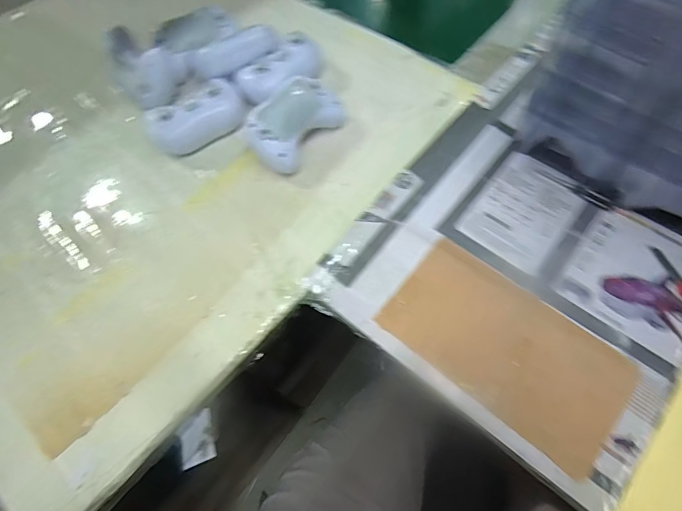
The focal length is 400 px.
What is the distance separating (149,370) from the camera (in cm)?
36.9

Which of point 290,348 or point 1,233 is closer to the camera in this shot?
point 1,233

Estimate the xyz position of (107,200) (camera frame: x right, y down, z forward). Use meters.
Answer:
(-0.264, -0.063, 0.475)

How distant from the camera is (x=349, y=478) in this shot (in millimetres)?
495

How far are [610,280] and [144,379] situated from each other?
0.439 m

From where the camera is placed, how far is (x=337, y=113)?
1.498 feet

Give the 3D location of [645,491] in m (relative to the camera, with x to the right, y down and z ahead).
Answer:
(0.229, 0.177, 0.278)

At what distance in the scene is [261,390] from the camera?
2.595ft

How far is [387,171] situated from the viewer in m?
0.437

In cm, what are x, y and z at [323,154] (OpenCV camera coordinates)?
(-1.9, -11.5, 45.4)

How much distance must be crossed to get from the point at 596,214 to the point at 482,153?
0.440 ft

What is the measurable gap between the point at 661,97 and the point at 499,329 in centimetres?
23.1

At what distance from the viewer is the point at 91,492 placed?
0.328 metres

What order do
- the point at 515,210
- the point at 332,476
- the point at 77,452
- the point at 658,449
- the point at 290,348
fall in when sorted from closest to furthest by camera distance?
the point at 658,449 < the point at 77,452 < the point at 515,210 < the point at 332,476 < the point at 290,348

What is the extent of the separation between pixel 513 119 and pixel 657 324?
0.261 meters

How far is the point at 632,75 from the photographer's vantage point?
289 mm

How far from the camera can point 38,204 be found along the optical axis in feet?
1.591

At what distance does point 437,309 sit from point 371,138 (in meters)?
0.216

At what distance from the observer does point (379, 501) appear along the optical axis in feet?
1.594

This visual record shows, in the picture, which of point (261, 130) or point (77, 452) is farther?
point (261, 130)

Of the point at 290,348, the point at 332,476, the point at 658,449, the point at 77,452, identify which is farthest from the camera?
the point at 290,348

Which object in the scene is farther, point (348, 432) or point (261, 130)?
point (348, 432)

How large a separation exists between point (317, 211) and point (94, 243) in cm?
24.7
